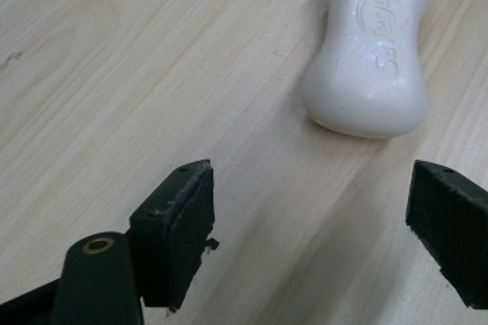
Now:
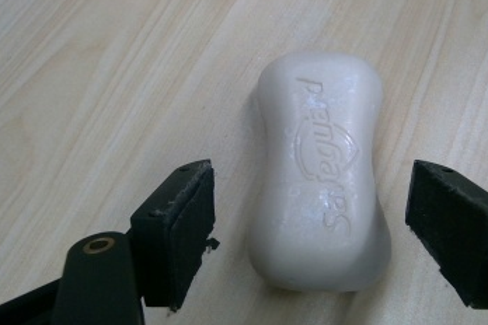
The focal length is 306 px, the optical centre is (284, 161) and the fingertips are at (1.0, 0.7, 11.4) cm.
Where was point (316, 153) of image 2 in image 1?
[374, 15]
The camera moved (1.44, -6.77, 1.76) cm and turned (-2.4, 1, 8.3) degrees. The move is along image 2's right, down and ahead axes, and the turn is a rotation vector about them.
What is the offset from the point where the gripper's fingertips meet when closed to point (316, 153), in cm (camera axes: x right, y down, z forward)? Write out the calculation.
Same point in image 1: (374, 15)
Lens distortion: small
Without the rotation = (374, 15) rotated by (2.4, -1, -8.3) degrees = (347, -12)
Parallax in y = -12 - 153 = -165 px
Pixels from centre = -12 - 161 = -173 px
Depth = (focal length * move down - pixels from centre * move ahead) / parallax = (306 * (-6.77) - (-173) * 1.76) / (-165) = (-2071.62 - (-304.48)) / (-165) = -1767.14 / (-165) = 10.7 cm
Right of the camera = (x - centre x) * depth / focal length = (316 - 284) * 10.7 / 306 = 1.1 cm
Down from the camera = (y - centre y) * depth / focal length = (153 - 161) * 10.7 / 306 = -0.3 cm
From the fingertips = (right, down, depth) - fingertips = (1.1, -0.3, 10.7) - (1.0, 0.7, 11.4) = (0.1, -1.0, -0.7) cm
Between the fingers? maybe
